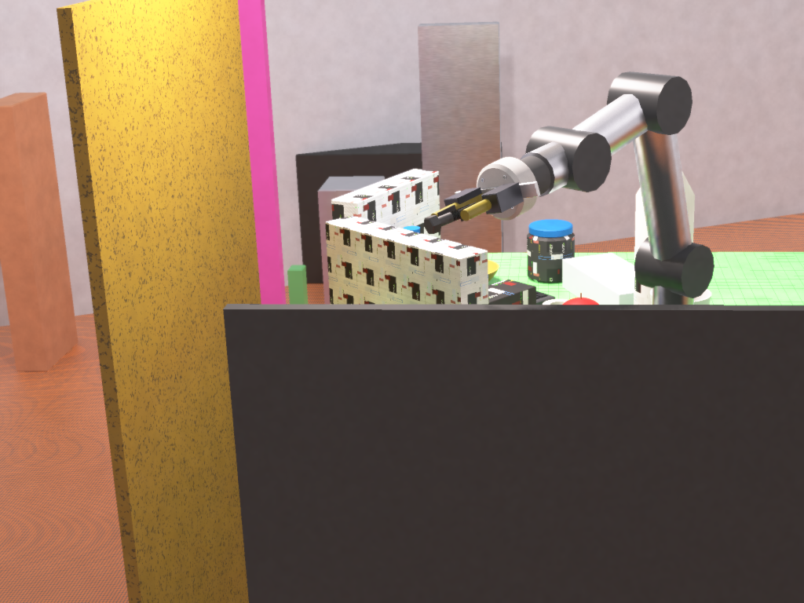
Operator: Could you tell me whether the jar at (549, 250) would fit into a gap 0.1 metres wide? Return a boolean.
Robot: True
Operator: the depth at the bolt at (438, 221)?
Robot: 1.38 metres
